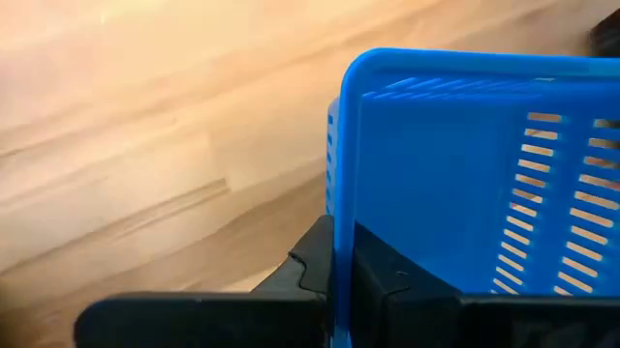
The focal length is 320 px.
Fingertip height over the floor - 11.8 centimetres
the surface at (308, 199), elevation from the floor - 0.0 centimetres
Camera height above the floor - 22.5 centimetres
